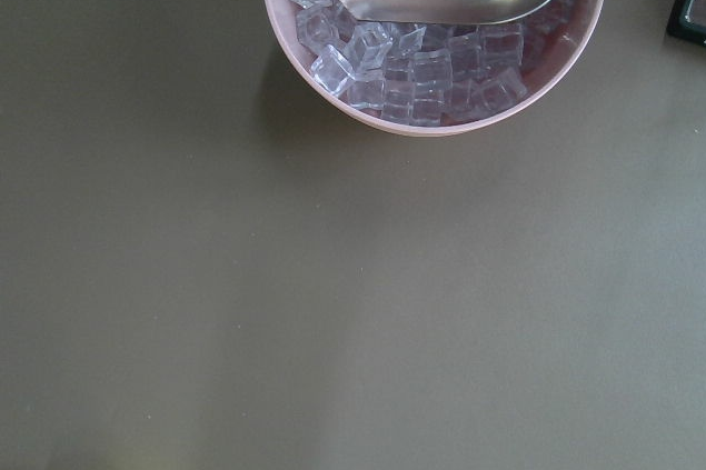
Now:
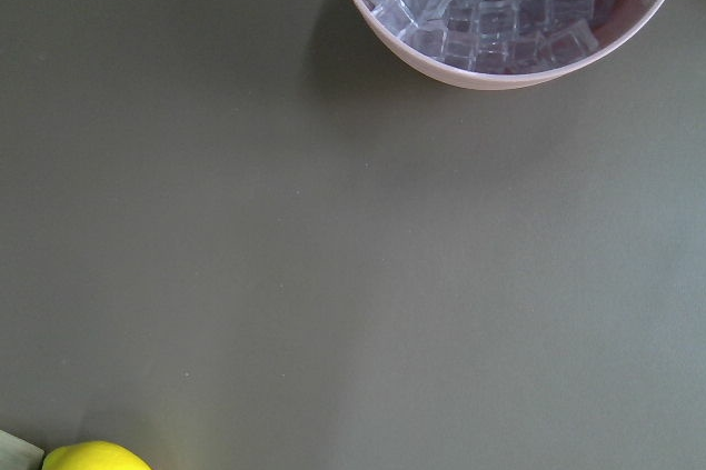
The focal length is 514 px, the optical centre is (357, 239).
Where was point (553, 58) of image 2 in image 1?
[486, 104]
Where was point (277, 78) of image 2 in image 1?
[228, 125]
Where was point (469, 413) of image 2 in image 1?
[425, 444]
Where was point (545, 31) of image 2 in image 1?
[478, 79]
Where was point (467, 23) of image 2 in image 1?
[404, 73]
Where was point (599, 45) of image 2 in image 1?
[528, 91]
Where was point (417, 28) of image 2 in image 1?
[355, 80]
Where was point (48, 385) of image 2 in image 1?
[13, 432]
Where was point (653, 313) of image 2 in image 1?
[597, 341]
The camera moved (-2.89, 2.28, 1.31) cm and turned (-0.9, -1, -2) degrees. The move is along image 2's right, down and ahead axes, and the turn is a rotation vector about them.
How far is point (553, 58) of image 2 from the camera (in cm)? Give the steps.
Match in image 1: (486, 104)
Lens distortion: small
Without the rotation = (486, 104) rotated by (0.9, 1, 2) degrees = (501, 99)
Disparity in x = 501 − 553 = -52 px
Pixels from centre = 501 − 357 = 144 px
Depth = (focal length × move right − pixels from centre × move ahead) ÷ disparity = (514 × (-2.89) − 144 × 1.31) ÷ (-52) = (-1485.46 − 188.64) ÷ (-52) = -1674.1 ÷ (-52) = 32.2 cm
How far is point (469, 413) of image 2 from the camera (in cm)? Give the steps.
Match in image 1: (425, 444)
Lens distortion: small
Without the rotation = (425, 444) rotated by (0.9, 1, 2) degrees = (427, 438)
Disparity in x = 427 − 469 = -42 px
Pixels from centre = 427 − 357 = 70 px
Depth = (focal length × move right − pixels from centre × move ahead) ÷ disparity = (514 × (-2.89) − 70 × 1.31) ÷ (-42) = (-1485.46 − 91.7) ÷ (-42) = -1577.16 ÷ (-42) = 37.6 cm
